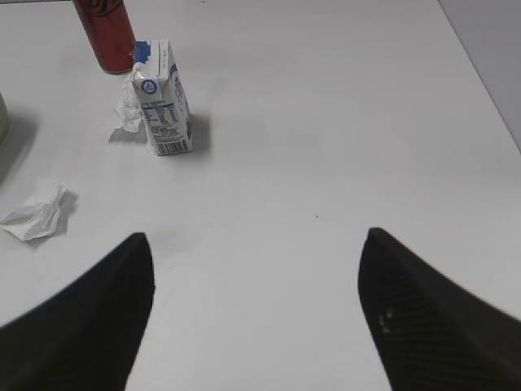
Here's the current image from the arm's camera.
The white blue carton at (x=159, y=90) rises 10.1 cm from the table.
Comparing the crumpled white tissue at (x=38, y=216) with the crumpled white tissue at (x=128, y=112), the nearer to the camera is the crumpled white tissue at (x=38, y=216).
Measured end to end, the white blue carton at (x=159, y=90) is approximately 11.7 cm.
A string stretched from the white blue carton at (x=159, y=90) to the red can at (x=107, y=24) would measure 17.1 cm.
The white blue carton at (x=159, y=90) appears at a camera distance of 37.1 cm.
